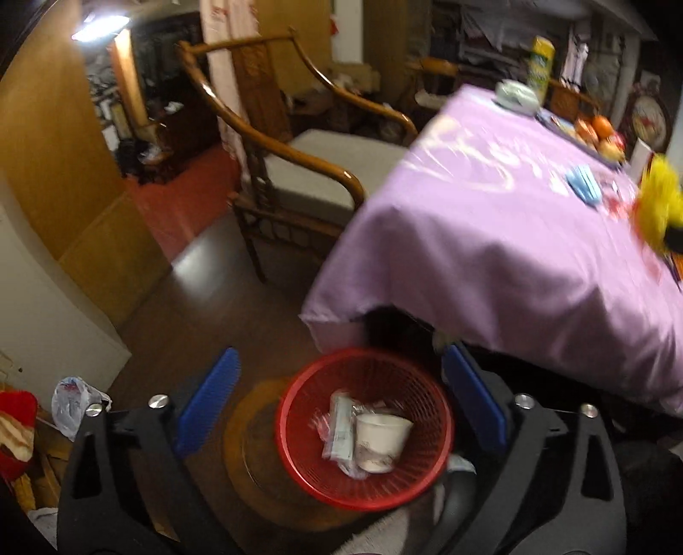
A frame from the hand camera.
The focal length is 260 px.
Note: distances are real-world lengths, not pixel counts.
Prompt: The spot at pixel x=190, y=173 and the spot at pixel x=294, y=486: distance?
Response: around 280.3 cm

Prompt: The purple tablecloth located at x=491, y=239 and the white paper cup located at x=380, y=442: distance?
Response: around 29.3 cm

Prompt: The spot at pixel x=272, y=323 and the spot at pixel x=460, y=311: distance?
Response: around 90.4 cm

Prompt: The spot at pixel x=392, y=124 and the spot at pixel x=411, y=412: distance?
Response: around 232.6 cm

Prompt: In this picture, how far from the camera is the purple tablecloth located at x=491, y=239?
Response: around 17.1 cm

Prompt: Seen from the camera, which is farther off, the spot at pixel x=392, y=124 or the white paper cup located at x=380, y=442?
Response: the spot at pixel x=392, y=124

